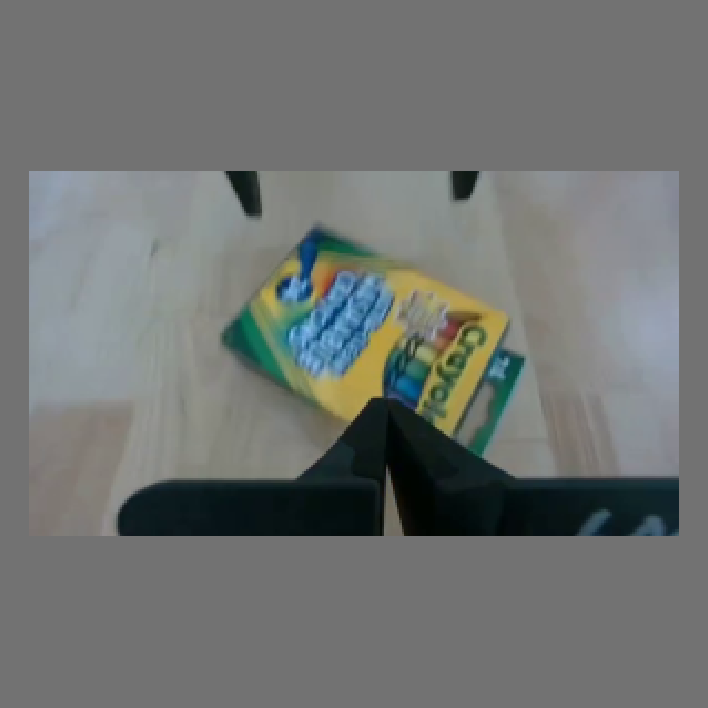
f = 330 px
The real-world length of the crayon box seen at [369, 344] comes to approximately 12.2cm.
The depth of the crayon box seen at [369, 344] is 13.7cm.
